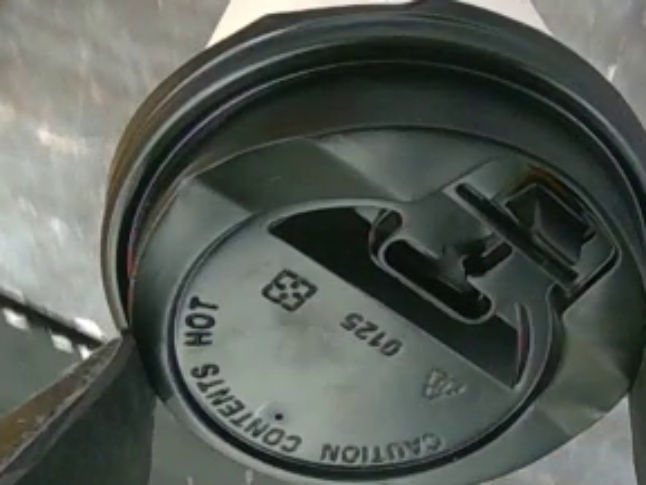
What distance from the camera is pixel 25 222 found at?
384 mm

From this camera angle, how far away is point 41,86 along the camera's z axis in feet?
1.183

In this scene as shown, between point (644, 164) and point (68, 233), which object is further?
point (68, 233)

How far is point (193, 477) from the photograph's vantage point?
424 mm

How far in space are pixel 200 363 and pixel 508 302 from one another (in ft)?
0.148

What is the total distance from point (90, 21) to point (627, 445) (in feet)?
0.899

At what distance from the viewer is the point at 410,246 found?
0.445 ft

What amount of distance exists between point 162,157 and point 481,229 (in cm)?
4.4

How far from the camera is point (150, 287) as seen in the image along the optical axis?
0.443 feet

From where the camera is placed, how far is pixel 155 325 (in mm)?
138

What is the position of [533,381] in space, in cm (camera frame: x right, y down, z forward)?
(3.2, 2.1, 14.3)

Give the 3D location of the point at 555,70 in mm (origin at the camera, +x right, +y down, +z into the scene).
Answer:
(31, -23, 128)

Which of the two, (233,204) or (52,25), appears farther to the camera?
(52,25)

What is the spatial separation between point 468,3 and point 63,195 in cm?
27.2

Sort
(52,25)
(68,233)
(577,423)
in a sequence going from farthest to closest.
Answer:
(68,233) → (52,25) → (577,423)

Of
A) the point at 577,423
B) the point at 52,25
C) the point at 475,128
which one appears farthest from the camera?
the point at 52,25

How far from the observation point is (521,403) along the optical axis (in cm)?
14.5

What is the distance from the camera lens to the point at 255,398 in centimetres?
14.5

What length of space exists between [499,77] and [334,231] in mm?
30

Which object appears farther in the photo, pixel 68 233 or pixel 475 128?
pixel 68 233

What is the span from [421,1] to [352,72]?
1.5cm

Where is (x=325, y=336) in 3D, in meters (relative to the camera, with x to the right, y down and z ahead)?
(0.001, 0.013, 0.139)

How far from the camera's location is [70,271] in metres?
0.391
